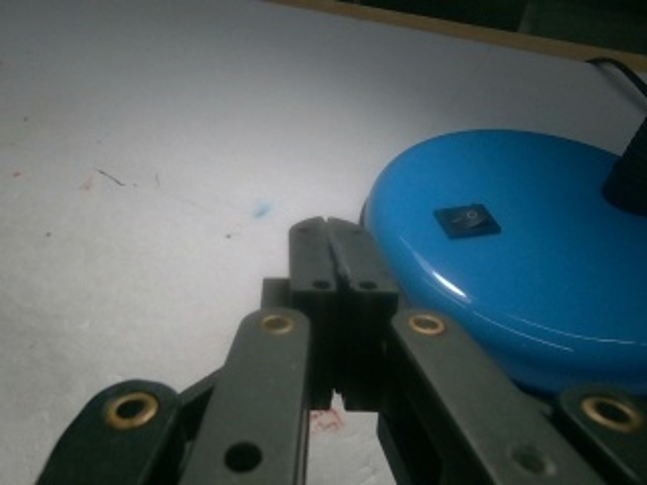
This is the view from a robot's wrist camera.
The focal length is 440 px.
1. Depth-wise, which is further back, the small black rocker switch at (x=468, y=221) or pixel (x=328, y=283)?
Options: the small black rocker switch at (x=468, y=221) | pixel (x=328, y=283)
the small black rocker switch at (x=468, y=221)
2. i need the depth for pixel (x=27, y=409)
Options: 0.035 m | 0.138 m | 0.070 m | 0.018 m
0.138 m
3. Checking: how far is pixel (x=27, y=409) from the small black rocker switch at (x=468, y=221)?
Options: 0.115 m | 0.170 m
0.170 m
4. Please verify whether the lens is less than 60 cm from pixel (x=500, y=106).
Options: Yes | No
Yes
